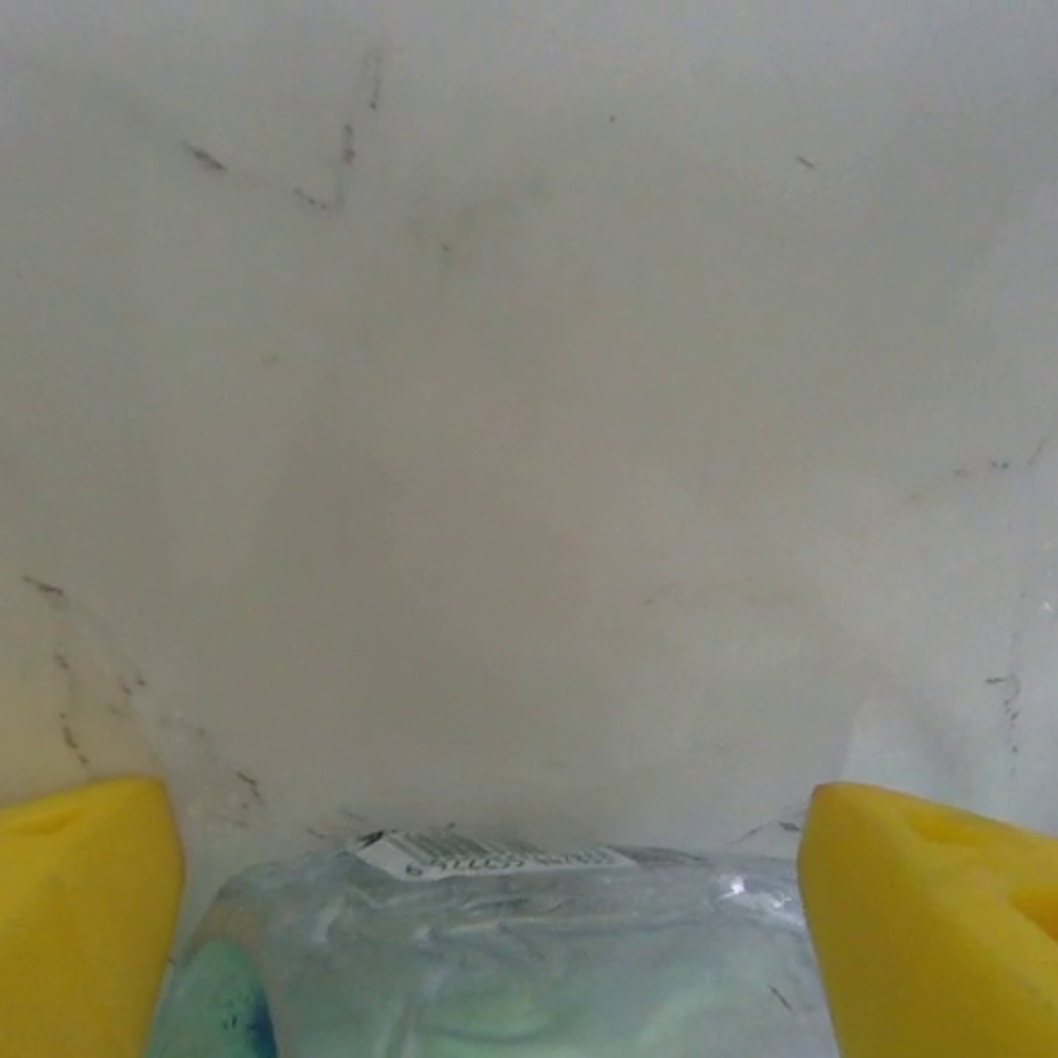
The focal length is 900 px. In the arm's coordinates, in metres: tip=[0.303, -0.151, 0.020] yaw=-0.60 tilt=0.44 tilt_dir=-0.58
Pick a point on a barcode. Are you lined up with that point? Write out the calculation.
Barcode: at (468, 858)
Where the gripper would land: (453, 762)
Error right in the image ≈ 0.001 m
Error up in the image ≈ -0.014 m
Image right, in the arm's axes = (cos(yaw), sin(yaw)) = (cos(-0.60), sin(-0.60)) = (0.825, -0.565)
Image up, in the arm's axes = (-sin(yaw), cos(yaw)) = (0.565, 0.825)
Move = error right · image right + error up · image up = 0.001 · (0.825, -0.565) + (-0.014) · (0.565, 0.825) = (-0.007, -0.012) m
New position = tip + move = (0.303, -0.151) + (-0.007, -0.012) = (0.296, -0.163) m
Length of the move = √((-0.007)² + (-0.012)²) = 0.014 m
Lined up (within 0.02 m)? 0.014 < 0.02, so yes
